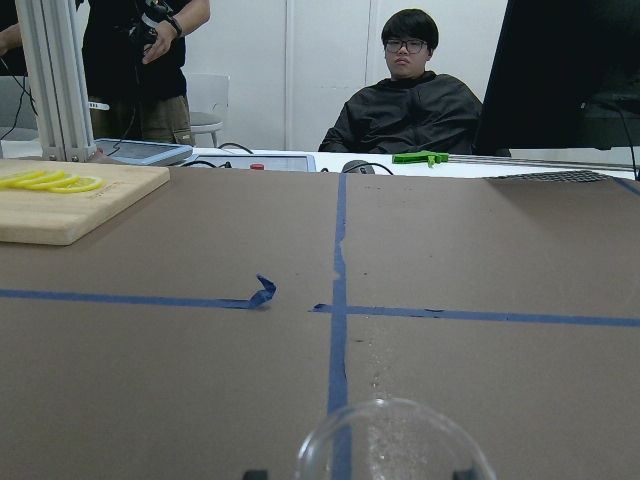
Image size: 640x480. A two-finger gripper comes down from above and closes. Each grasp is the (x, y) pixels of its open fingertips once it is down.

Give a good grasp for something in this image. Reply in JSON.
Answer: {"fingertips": [[249, 282], [279, 308]]}

